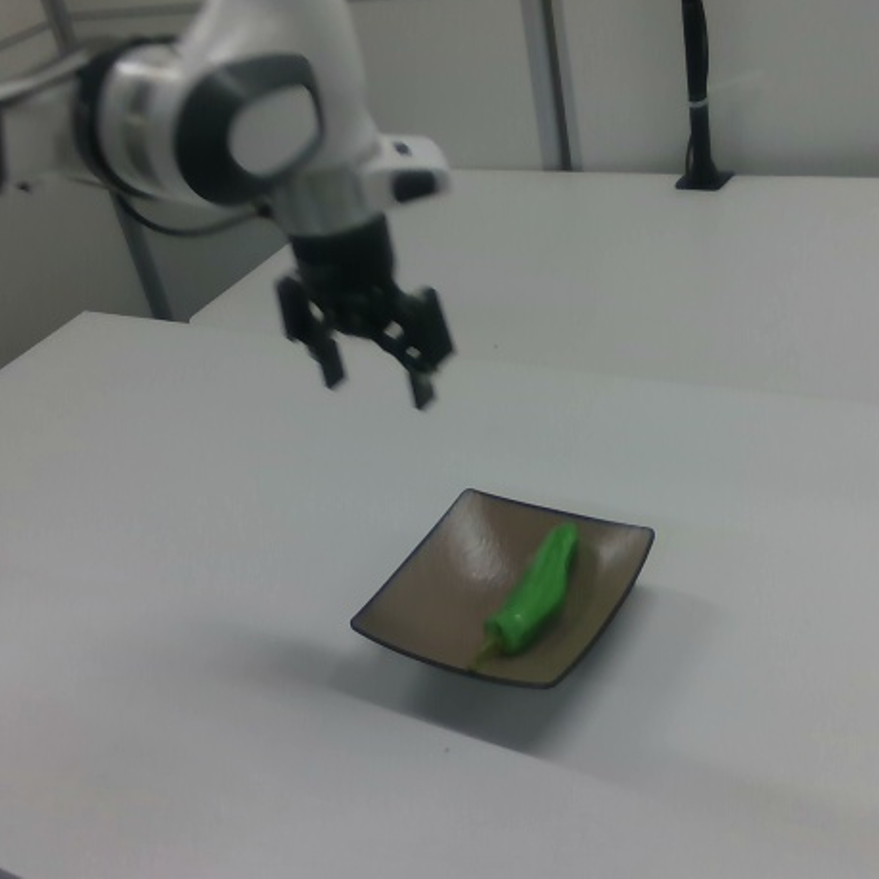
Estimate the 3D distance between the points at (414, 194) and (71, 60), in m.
0.241
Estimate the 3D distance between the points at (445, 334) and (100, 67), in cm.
30.4
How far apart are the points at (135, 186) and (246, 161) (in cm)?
9.0
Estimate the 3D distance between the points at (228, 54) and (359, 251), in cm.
17.9
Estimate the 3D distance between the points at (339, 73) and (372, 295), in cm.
17.0
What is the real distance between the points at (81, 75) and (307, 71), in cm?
14.3
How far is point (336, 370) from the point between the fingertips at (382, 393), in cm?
4.6
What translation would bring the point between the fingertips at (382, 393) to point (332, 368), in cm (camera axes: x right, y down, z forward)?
-4.2, -2.1, 0.9
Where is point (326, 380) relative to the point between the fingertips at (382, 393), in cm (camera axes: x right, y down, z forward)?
-4.7, -1.1, 1.1
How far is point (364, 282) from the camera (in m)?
0.848
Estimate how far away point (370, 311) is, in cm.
87.7
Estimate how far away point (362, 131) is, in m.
0.796
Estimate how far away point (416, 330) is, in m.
0.860
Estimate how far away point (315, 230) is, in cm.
81.2
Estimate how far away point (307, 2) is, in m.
0.731
